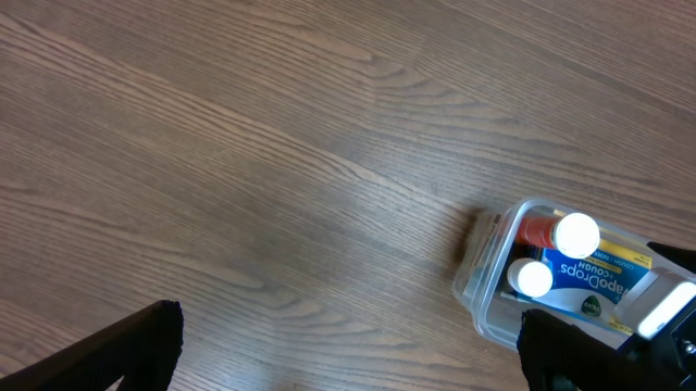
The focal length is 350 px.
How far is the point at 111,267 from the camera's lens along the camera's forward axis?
14.75 inches

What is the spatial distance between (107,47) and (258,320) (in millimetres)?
339

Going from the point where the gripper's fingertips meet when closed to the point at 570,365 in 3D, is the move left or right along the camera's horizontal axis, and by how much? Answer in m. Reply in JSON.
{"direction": "right", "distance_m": 0.048}

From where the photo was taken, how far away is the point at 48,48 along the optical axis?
0.375 m

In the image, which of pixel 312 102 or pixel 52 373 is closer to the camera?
pixel 52 373

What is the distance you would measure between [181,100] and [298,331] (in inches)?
11.15

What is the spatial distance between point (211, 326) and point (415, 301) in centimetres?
22.5

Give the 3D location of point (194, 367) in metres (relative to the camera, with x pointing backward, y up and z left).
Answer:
(-0.378, -0.185, 0.168)

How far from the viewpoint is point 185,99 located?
383 millimetres

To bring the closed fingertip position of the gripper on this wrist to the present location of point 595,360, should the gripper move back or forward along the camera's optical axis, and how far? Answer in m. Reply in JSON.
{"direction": "back", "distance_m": 0.028}

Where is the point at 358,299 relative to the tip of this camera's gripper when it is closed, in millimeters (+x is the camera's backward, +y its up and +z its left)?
(-295, -80, -11)

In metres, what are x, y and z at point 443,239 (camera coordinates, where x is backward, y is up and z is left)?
(-0.398, -0.049, -0.105)

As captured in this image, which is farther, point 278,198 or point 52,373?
point 278,198

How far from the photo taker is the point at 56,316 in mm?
370

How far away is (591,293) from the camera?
33.0 centimetres

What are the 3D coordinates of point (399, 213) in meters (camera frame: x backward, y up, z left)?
(-0.395, -0.019, -0.056)

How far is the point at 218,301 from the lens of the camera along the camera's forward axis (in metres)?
0.381

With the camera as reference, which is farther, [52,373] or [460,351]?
[460,351]

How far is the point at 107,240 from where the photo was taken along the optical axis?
1.230 ft

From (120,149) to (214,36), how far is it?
0.525 feet

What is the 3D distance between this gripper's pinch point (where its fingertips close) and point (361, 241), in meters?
0.298

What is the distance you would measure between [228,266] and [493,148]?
0.324 m

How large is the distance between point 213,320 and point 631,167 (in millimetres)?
510

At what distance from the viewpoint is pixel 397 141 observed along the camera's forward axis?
0.397m

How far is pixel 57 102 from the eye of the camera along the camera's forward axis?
1.228 ft
